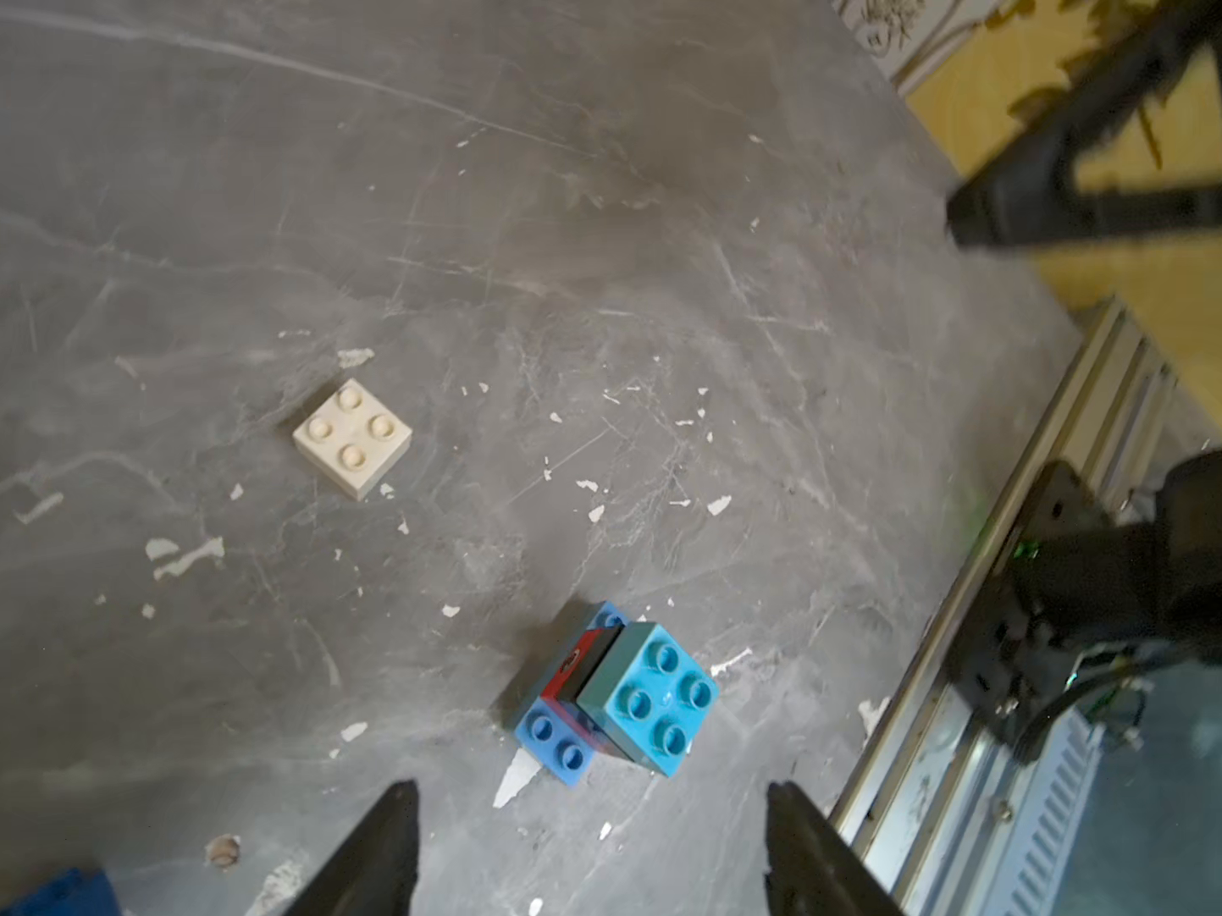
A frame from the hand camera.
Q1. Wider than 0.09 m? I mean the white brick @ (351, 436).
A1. nope

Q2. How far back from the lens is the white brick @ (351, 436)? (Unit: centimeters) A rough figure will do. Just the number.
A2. 22

